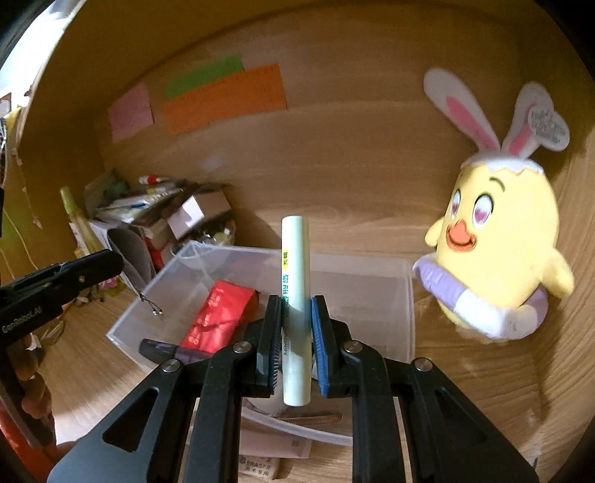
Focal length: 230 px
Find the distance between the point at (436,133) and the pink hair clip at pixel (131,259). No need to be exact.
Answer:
No pink hair clip in view, so I can't say.
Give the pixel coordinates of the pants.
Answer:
I'd need a view that shows the pants, and this one doesn't.
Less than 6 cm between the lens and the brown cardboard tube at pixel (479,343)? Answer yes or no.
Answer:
No brown cardboard tube in view, so I can't say.
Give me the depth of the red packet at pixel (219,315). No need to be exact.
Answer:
24 cm
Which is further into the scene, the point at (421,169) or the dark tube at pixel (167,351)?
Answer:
The point at (421,169)
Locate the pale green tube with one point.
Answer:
(296,282)
